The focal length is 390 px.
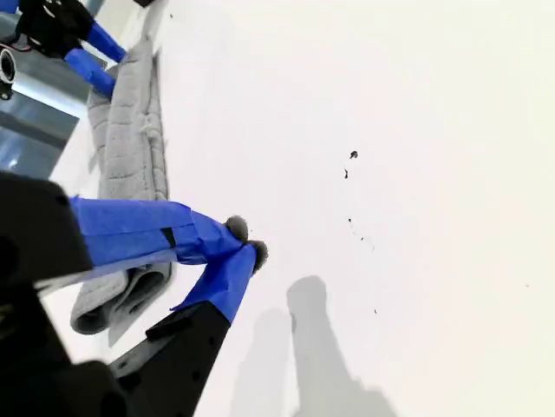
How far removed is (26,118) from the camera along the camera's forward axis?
2320 millimetres

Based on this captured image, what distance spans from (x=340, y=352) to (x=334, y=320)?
0.44 inches

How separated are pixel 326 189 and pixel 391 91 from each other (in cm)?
4.7

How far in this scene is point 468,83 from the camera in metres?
0.132

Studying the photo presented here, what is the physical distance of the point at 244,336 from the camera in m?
0.177

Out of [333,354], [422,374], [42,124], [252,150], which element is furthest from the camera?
[42,124]

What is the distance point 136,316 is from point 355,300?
0.176 meters

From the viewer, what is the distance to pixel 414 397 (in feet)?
0.371

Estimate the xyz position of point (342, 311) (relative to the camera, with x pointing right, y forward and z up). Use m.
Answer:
(0.022, 0.141, -0.037)

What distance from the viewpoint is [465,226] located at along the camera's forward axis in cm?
11.7

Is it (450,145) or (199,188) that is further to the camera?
(199,188)

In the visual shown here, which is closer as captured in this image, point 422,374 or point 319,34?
point 422,374

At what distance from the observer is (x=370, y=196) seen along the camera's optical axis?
0.148 m

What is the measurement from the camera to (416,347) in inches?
4.61

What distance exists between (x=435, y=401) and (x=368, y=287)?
0.130ft

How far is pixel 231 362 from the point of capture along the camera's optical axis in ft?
0.584

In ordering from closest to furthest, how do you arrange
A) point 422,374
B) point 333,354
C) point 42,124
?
1. point 422,374
2. point 333,354
3. point 42,124

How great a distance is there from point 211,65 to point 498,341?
11.01 inches

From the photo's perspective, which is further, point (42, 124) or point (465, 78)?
point (42, 124)

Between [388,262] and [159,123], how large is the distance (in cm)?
28.9

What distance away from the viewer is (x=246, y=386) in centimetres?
16.6

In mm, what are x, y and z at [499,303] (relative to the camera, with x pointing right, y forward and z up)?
(58, 104, -25)

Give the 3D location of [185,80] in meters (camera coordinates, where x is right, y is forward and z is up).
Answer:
(-0.084, 0.346, 0.112)
